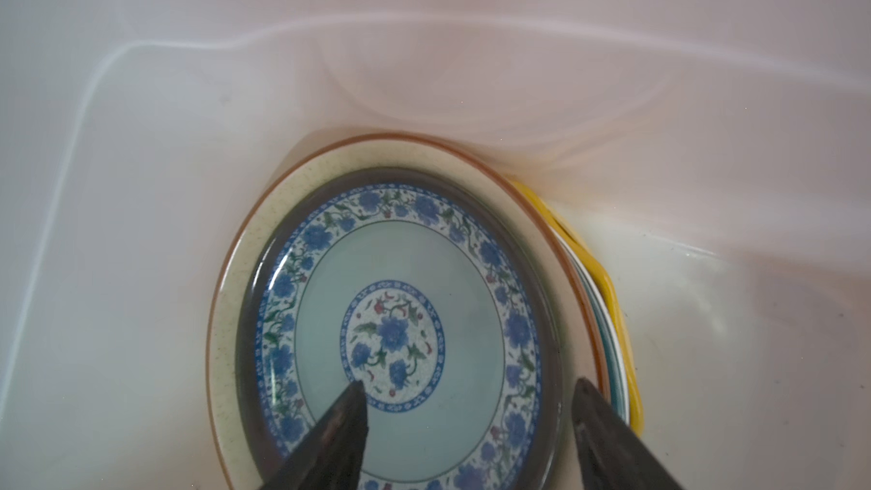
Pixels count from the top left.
From the middle of the image, which direction, left or right, should a sideways sweep go so that it meets the cream plate located at (226, 332) on its way to the border? Answer in JSON. -> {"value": "left"}
To centre the cream plate located at (226, 332) in the photo, should the camera be panned right or left? Answer in JSON. -> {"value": "left"}
